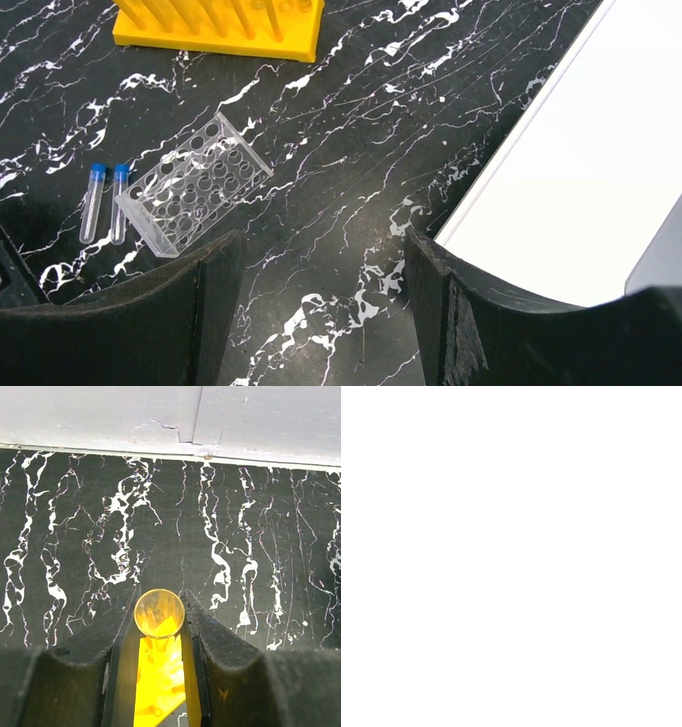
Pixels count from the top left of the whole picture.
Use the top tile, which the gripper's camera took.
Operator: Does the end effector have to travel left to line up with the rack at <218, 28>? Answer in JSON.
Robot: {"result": true}
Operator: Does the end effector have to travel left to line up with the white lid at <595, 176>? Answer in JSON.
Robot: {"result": false}
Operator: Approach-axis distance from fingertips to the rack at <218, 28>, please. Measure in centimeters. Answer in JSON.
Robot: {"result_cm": 29.6}
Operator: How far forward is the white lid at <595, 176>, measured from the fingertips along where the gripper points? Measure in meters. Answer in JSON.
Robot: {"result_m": 0.048}
